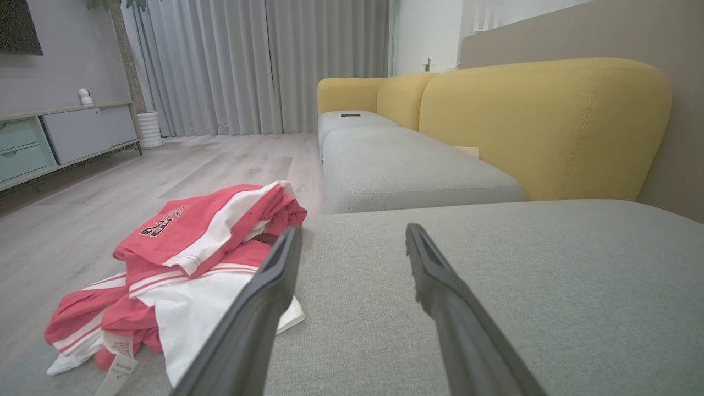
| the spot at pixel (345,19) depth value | 331.3 cm |
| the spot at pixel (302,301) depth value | 29.4 cm |
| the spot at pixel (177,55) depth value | 324.3 cm |
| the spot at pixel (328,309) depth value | 28.3 cm |
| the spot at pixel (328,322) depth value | 26.9 cm |
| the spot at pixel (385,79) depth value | 275.4 cm |
